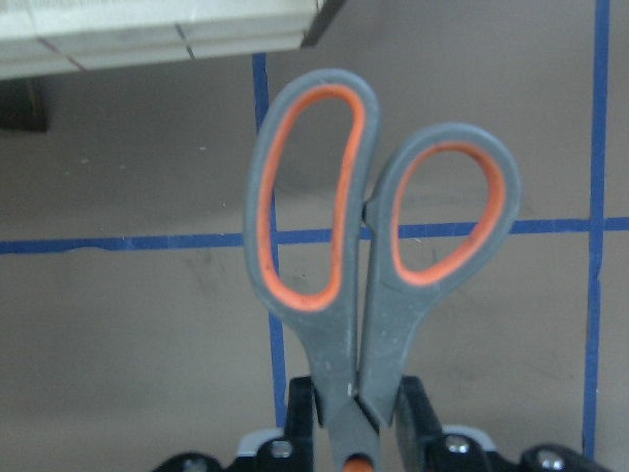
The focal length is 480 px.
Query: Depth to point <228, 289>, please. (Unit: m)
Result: 0.358 m
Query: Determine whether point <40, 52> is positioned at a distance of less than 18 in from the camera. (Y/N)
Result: Y
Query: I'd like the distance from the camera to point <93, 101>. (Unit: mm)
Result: 338 mm
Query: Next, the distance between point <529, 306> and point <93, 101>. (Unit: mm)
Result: 349 mm
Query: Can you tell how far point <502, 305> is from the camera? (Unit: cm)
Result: 35.7 cm
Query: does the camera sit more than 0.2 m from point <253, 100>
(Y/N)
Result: Y
